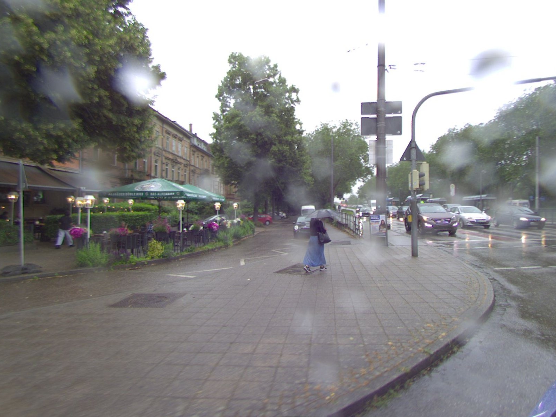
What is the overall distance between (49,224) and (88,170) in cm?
1436

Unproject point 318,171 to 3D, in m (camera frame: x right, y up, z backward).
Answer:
(8.16, 7.08, -68.92)

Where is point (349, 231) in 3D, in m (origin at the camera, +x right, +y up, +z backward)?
(4.53, -1.43, -21.63)

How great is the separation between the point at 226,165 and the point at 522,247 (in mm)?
27760

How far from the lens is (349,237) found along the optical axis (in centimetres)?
1800

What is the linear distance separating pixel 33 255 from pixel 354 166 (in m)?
58.2

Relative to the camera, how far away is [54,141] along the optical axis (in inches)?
467

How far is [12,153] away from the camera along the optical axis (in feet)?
38.6

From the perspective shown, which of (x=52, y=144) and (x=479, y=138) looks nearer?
(x=52, y=144)

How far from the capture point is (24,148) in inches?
461

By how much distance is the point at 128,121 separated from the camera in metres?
15.0

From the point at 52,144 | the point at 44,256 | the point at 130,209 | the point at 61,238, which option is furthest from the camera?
the point at 130,209

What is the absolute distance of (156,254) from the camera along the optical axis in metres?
13.0

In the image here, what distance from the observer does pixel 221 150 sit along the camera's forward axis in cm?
3983

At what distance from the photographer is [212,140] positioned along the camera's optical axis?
1512 inches

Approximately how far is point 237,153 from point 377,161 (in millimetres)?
23429

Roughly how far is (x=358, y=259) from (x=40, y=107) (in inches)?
470

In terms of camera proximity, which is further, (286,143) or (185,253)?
(286,143)

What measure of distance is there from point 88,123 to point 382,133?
527 inches

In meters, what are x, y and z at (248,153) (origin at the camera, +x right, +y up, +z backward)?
(-2.81, 5.21, -33.74)

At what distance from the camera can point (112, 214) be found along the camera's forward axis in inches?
796

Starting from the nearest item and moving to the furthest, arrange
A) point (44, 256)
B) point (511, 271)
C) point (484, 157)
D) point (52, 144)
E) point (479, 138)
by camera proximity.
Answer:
1. point (511, 271)
2. point (52, 144)
3. point (44, 256)
4. point (484, 157)
5. point (479, 138)

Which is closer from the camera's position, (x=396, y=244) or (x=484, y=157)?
(x=396, y=244)
